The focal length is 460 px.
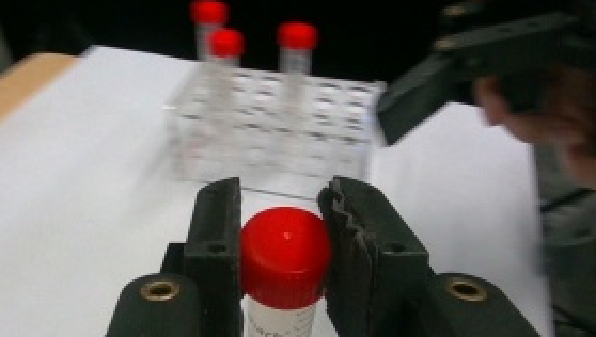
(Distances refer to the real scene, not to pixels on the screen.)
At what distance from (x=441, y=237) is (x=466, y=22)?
0.581ft

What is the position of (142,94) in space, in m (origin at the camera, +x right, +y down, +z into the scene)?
(-0.169, -0.080, 0.490)

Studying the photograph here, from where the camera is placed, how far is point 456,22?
23.2 cm

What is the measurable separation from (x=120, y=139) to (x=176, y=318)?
39.7cm

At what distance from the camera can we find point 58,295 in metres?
0.288

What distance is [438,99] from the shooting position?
0.735ft

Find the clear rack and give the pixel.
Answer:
[280,124]

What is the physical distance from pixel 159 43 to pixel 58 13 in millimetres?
394

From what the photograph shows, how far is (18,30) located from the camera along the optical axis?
1.297 metres

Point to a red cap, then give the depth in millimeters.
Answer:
(280, 299), 89 millimeters

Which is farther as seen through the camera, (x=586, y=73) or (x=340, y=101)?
(x=340, y=101)

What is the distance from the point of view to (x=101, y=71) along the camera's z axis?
0.524 m

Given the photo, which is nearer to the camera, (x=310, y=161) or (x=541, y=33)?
(x=541, y=33)

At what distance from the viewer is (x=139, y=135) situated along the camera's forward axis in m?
0.434

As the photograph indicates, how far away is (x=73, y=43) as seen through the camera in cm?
139.6

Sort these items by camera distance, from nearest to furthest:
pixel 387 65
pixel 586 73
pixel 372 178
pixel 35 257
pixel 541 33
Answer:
pixel 541 33, pixel 586 73, pixel 35 257, pixel 372 178, pixel 387 65

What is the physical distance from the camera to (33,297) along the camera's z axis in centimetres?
28.5

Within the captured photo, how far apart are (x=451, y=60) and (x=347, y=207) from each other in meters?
0.143

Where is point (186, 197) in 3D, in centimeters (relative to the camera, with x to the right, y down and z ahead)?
(-9.2, 2.4, 37.2)
